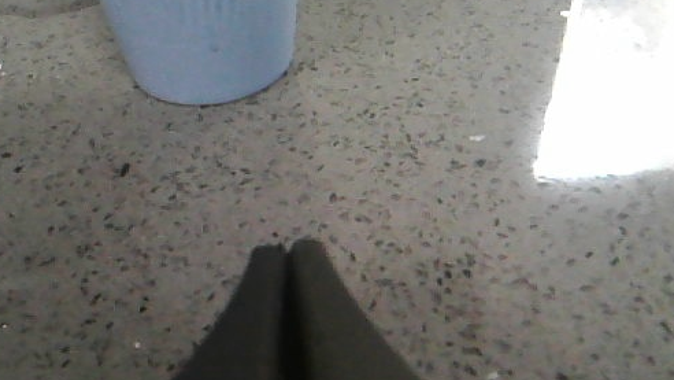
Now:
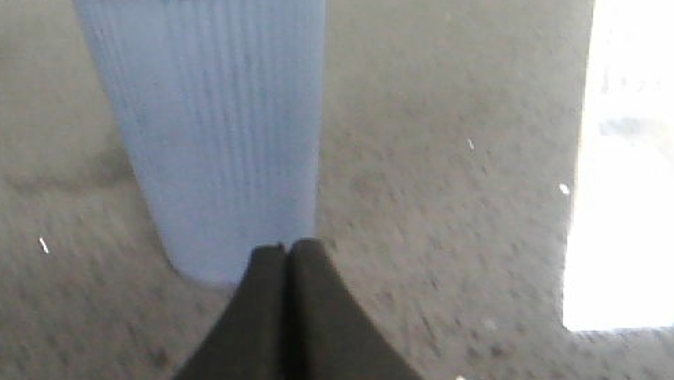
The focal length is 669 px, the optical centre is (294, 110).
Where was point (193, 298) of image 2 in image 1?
[161, 117]
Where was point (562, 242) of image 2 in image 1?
[557, 63]
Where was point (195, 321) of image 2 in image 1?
[162, 139]
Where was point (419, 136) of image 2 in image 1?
out of view
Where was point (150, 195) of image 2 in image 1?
[107, 3]
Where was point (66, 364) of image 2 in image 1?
[22, 178]
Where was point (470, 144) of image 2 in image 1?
out of view
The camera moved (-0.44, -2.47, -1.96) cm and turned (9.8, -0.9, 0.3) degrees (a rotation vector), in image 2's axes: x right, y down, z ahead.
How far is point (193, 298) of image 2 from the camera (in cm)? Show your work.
Match in image 1: (161, 117)
Lens distortion: small
Without the rotation = (161, 117) rotated by (-9.8, 0.9, -0.3) degrees = (170, 233)
Parallax in y = 233 − 298 = -65 px
Pixels from centre = 233 − 110 = 123 px
Depth = (focal length × move down − pixels from centre × move ahead) / parallax = (669 × (-2.47) − 123 × (-1.96)) / (-65) = (-1652.43 − (-241.08)) / (-65) = -1411.35 / (-65) = 21.7 cm
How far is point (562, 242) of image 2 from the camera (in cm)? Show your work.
Match in image 1: (557, 63)
Lens distortion: small
Without the rotation = (557, 63) rotated by (-9.8, 0.9, -0.3) degrees = (570, 176)
Parallax in y = 176 − 242 = -66 px
Pixels from centre = 176 − 110 = 66 px
Depth = (focal length × move down − pixels from centre × move ahead) / parallax = (669 × (-2.47) − 66 × (-1.96)) / (-66) = (-1652.43 − (-129.36)) / (-66) = -1523.07 / (-66) = 23.1 cm
